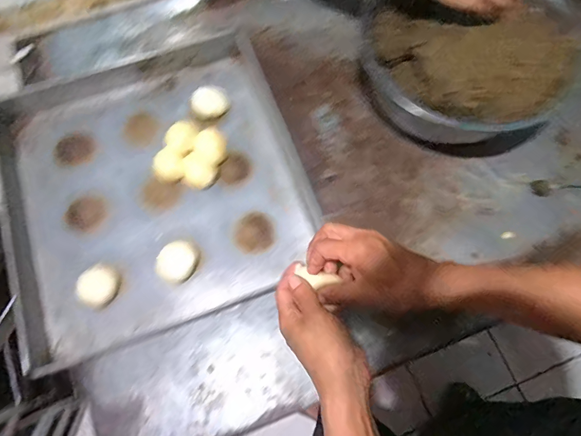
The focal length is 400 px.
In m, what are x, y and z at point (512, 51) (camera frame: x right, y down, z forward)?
(0.359, -0.270, 0.647)

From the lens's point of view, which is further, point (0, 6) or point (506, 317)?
point (0, 6)

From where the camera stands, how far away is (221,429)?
22.50 inches

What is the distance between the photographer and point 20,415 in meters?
0.882

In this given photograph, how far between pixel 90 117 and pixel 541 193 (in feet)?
2.640

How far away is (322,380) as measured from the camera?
0.378 metres

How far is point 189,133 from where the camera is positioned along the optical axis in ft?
2.236

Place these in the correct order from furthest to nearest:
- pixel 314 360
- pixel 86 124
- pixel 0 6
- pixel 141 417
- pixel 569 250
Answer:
pixel 0 6 → pixel 86 124 → pixel 569 250 → pixel 141 417 → pixel 314 360

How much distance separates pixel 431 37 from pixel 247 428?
67.2 centimetres

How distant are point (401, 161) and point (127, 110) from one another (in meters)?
0.511

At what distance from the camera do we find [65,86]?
0.702 meters

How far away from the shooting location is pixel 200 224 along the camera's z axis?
66.5 cm

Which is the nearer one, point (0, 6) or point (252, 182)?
point (252, 182)

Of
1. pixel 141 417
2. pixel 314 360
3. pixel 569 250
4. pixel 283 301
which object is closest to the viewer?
pixel 314 360

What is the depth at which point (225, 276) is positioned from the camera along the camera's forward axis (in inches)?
25.15

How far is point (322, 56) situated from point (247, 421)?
24.53 inches

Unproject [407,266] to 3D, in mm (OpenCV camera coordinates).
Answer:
(117, 49, 402)

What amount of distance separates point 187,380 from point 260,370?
10.7 cm

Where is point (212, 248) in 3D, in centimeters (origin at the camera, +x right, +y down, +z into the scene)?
(-13.0, 5.0, 65.6)

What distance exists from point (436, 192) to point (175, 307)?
0.469m

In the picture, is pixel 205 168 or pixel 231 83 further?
pixel 231 83

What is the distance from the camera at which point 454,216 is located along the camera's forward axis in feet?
2.180

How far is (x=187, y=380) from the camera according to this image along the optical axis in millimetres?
584
